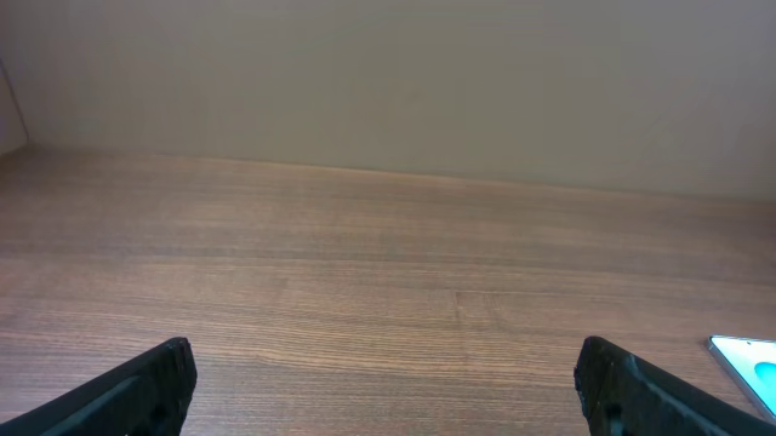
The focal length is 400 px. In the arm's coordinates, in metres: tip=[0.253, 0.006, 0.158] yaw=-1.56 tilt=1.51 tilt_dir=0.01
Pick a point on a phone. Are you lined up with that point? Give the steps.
Phone: pixel (745, 355)
Going straight down, the gripper lands: below the image
Offset right in the image ≈ 0.321 m
Offset up in the image ≈ 0.169 m
Image right, in the arm's axes = (cos(yaw), sin(yaw)) = (cos(-1.56), sin(-1.56)) = (0.011, -1.000)
Image up, in the arm's axes = (-sin(yaw), cos(yaw)) = (1.000, 0.011)
Move = offset right × image right + offset up × image up = 0.321 × (0.011, -1.000) + 0.169 × (1.000, 0.011) = (0.173, -0.319) m
Target = tip + move = (0.253, 0.006) + (0.173, -0.319) = (0.426, -0.313) m
Distance to move = √(0.173² + (-0.319)²) = 0.363 m
Lined up (within 0.02 m)? 0.363 ≥ 0.02, so no
